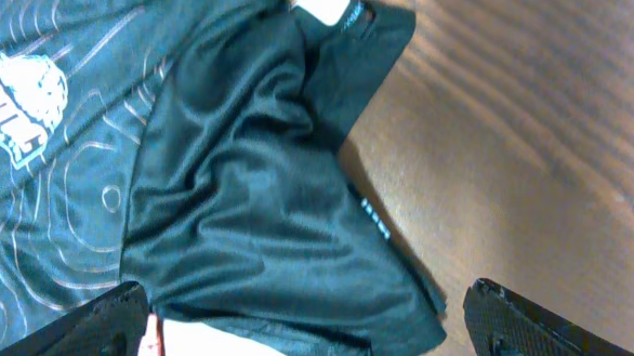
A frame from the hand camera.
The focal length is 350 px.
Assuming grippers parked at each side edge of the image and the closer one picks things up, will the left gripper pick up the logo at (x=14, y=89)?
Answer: Yes.
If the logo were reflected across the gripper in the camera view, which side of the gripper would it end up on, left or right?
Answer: Right.
